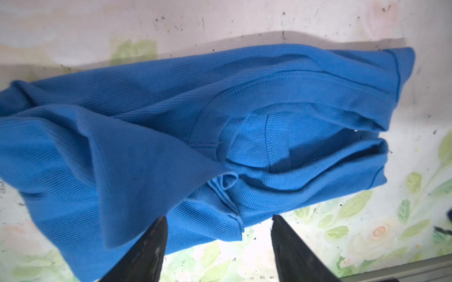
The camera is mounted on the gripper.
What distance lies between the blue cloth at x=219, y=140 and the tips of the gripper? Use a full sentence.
The blue cloth at x=219, y=140 lies roughly 0.066 m from the fingertips.
